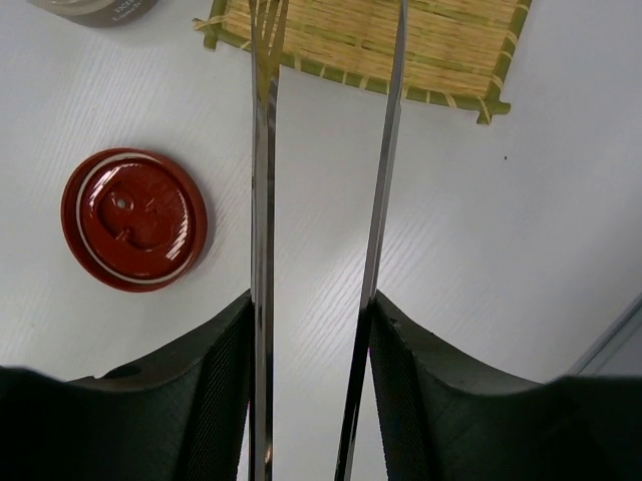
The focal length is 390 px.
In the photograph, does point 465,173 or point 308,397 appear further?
point 308,397

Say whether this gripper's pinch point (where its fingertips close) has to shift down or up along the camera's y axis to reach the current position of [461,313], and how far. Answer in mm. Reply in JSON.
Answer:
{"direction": "down", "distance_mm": 37}

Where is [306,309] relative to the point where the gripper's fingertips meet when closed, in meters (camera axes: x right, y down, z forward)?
(-0.009, 0.035, 0.184)

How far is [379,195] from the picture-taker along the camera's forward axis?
30.7 cm

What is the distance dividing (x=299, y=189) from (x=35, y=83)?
0.229 metres

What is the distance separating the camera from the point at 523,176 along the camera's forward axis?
0.294 m

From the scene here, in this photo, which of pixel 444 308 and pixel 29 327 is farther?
pixel 29 327

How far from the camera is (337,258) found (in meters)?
0.321

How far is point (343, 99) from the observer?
0.964 ft

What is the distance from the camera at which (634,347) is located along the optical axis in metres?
0.315

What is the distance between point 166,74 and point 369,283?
0.229 m

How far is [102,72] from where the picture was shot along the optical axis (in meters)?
0.306

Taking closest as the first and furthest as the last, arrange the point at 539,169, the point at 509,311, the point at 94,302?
the point at 539,169, the point at 509,311, the point at 94,302

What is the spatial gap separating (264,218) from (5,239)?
0.236 metres

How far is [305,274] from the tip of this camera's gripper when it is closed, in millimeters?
178

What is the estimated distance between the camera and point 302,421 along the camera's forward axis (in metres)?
0.356

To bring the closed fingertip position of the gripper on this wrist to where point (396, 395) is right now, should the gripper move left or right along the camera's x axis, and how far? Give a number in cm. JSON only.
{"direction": "right", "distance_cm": 2.2}

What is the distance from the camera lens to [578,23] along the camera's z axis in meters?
0.268

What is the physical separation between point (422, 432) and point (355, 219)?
245mm

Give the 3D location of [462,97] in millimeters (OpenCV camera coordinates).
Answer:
(98, -100, 268)

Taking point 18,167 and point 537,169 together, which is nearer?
point 537,169

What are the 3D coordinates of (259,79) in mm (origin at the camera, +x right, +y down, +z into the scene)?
(-47, -124, 296)

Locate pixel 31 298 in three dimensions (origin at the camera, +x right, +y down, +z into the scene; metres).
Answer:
(-0.264, 0.050, 0.354)

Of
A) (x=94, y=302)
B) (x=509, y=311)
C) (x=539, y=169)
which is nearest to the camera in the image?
(x=539, y=169)

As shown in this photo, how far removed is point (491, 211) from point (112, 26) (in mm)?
321

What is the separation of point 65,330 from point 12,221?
10.6 centimetres

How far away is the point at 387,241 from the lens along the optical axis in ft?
1.030
